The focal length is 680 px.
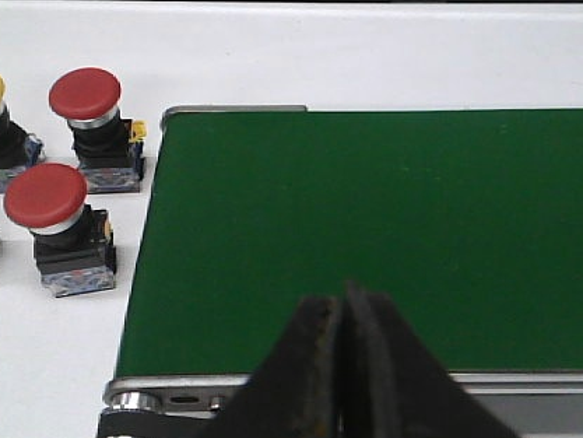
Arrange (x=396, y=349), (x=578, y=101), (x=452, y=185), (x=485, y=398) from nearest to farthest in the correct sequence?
(x=396, y=349)
(x=485, y=398)
(x=452, y=185)
(x=578, y=101)

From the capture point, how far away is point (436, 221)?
326mm

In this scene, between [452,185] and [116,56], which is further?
[116,56]

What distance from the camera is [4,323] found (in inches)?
15.00

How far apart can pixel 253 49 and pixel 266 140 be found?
16.6cm

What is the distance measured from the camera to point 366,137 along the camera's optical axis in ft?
1.179

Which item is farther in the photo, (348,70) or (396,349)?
(348,70)

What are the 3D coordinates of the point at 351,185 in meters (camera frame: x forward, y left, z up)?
(0.342, -0.030, 0.017)

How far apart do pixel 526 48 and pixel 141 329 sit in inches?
13.75

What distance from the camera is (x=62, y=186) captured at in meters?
0.339

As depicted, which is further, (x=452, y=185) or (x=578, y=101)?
(x=578, y=101)

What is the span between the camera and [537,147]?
34.9cm

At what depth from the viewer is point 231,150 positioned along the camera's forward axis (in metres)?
0.359

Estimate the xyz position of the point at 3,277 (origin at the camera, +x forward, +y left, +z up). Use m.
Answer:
(0.398, 0.159, -0.032)

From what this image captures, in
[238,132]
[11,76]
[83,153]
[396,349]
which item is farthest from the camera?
[11,76]

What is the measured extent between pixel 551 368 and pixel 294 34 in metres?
0.324

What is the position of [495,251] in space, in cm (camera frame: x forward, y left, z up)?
(31.4, -9.5, -1.5)

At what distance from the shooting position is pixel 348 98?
18.53 inches

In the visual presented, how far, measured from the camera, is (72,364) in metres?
0.366

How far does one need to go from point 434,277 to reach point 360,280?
3.3 centimetres

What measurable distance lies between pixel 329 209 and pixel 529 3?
11.83 inches

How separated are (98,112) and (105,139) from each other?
0.026 meters

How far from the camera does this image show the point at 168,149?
0.362 metres
